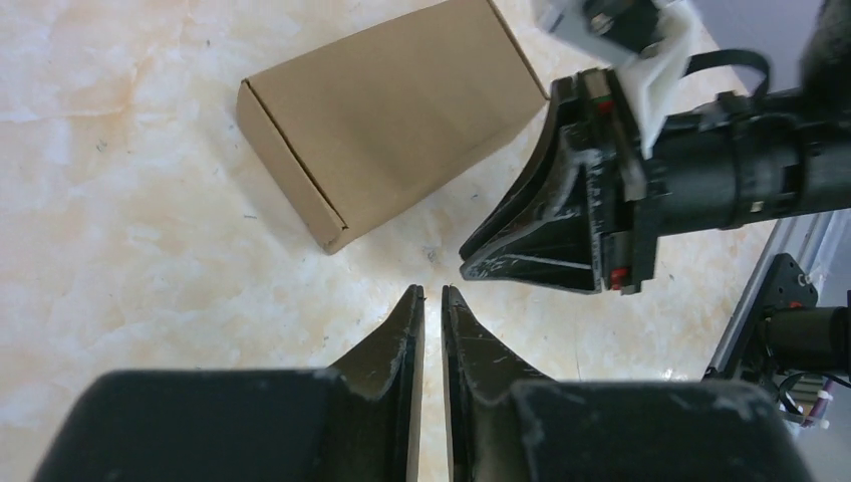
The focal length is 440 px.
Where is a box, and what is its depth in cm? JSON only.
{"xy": [373, 115], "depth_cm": 24.4}
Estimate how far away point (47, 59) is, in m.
0.226
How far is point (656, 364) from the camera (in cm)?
37.4
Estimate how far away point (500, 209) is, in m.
0.243
